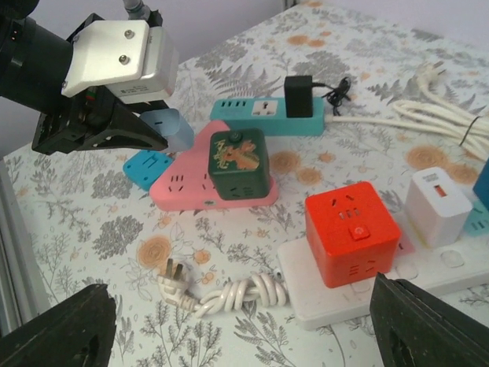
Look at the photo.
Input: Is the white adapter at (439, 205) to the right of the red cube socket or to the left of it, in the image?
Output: right
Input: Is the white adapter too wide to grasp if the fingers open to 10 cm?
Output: nope
